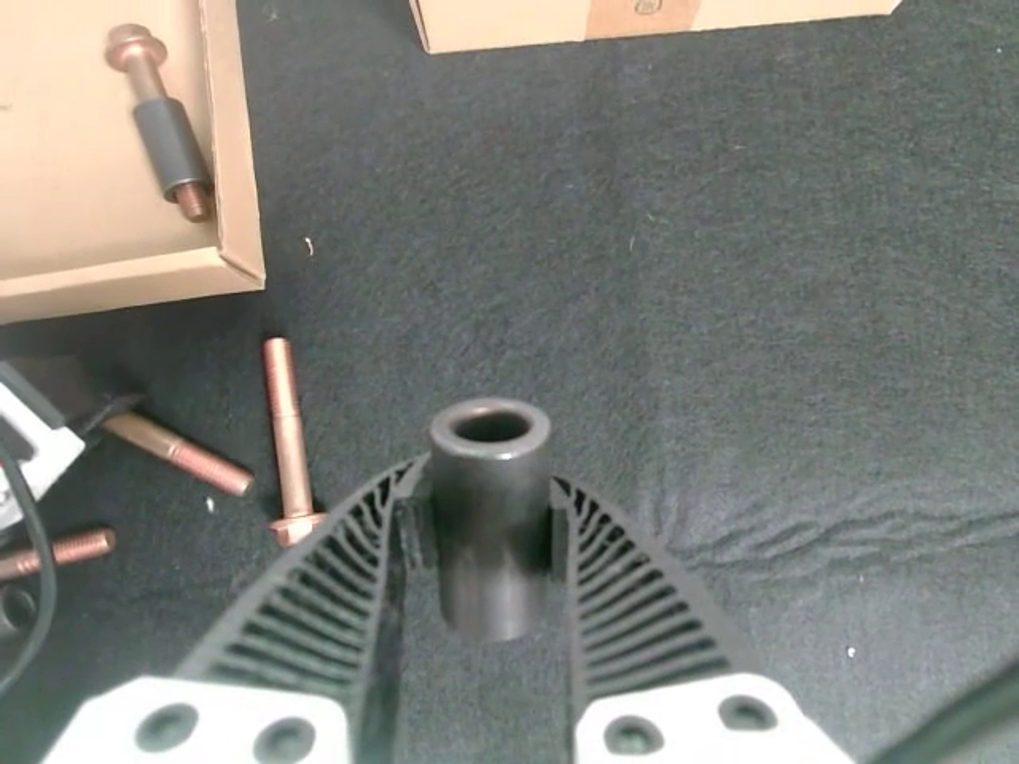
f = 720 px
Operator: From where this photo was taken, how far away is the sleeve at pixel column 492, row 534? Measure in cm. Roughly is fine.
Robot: 12 cm.
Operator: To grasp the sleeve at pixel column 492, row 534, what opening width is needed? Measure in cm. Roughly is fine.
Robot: 2 cm.
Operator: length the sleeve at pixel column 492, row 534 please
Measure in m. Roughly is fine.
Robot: 0.04 m.
